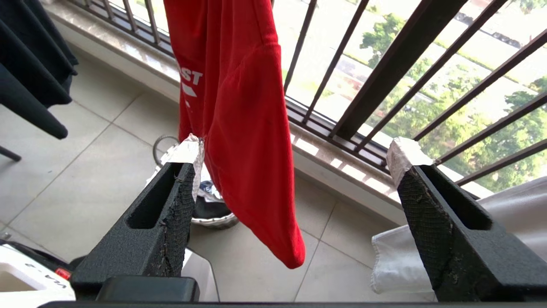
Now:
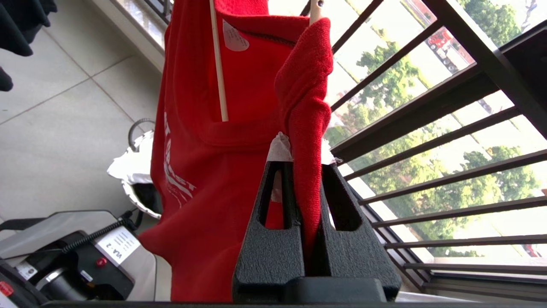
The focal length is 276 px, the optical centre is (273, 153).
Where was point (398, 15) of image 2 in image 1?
out of view
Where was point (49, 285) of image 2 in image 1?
out of view
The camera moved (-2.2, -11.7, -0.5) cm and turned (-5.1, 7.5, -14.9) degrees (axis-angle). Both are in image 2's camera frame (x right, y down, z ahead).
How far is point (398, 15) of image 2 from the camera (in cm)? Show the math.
Match in image 1: out of view, so can't triangulate
Depth ~ 64.4 cm
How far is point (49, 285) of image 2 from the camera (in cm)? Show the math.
Match in image 1: out of view, so can't triangulate
Depth ~ 83.6 cm
